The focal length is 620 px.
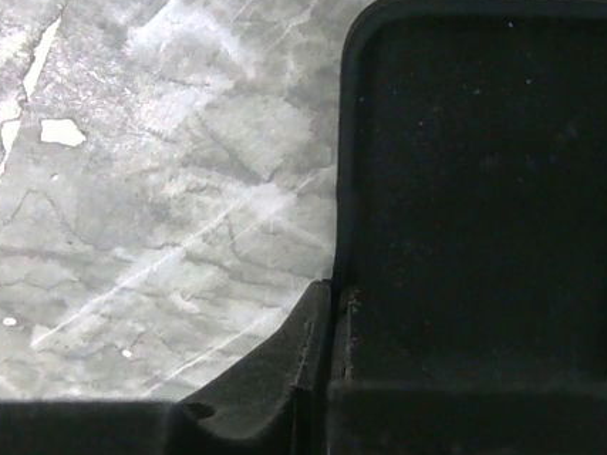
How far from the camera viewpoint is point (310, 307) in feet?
0.403

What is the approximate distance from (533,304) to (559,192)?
0.032m

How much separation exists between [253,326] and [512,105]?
83 millimetres

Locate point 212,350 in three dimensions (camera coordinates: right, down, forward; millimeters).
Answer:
(-23, 32, 165)

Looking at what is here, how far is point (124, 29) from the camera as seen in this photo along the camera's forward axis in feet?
0.411

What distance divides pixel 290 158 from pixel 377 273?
0.036m

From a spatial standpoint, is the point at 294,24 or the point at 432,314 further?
the point at 432,314

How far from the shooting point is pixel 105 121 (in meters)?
0.135

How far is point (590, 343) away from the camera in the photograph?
0.159 meters

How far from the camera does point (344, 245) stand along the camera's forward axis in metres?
0.147

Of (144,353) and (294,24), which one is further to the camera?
(144,353)

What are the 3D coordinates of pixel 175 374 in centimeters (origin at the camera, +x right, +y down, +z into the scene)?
(-3.4, 3.9, 16.9)

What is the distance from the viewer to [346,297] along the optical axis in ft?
0.424

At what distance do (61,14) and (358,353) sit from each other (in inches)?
3.43

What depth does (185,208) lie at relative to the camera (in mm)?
144

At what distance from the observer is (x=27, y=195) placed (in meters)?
0.143

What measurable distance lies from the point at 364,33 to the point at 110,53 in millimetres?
51

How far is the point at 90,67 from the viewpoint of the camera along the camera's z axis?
0.423 feet

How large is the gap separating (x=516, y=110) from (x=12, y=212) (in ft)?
0.377

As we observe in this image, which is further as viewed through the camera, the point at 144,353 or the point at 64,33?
the point at 144,353

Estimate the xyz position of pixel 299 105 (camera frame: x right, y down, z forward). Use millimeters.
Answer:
(-1, -26, 132)
